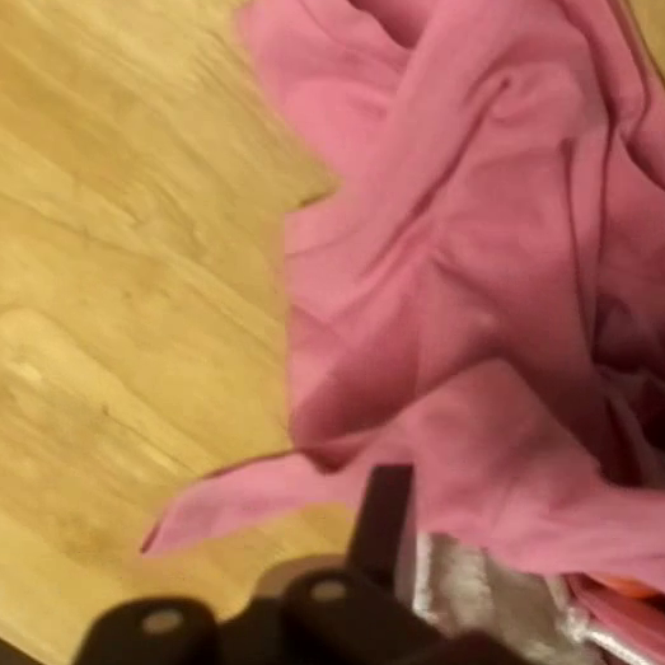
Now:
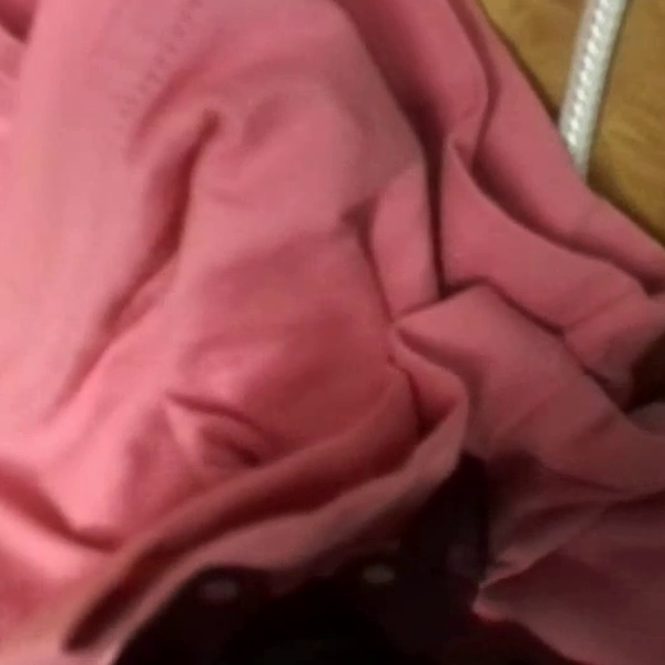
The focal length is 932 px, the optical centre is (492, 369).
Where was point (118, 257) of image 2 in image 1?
[388, 170]
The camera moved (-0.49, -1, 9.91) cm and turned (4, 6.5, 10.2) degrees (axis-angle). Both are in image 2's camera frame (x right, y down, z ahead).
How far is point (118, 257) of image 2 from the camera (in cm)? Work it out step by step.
In image 1: (388, 170)
Lens distortion: small
Corrected for the turn = (388, 170) rotated by (-4, -6.5, -10.2) degrees = (253, 264)
Parallax in x = 253 − 118 = 135 px
Pixels from centre = 253 − 492 = -239 px
Depth = (focal length × move right − pixels from centre × move ahead) / parallax = (932 × (-0.49) − (-239) × 9.91) / 135 = (-456.68 − (-2368.49)) / 135 = 1911.81 / 135 = 14.2 cm
